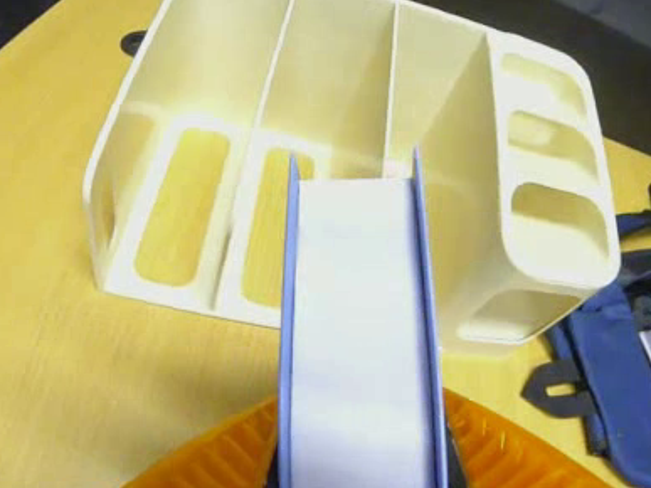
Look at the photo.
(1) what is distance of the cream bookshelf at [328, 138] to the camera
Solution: 49.6 cm.
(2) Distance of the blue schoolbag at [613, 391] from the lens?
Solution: 40.2 cm.
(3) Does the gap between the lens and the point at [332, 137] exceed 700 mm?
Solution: No.
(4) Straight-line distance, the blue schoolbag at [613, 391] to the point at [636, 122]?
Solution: 46.2 cm.
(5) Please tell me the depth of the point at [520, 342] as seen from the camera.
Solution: 39.9 cm.
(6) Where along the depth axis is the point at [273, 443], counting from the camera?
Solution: 11.7 cm.
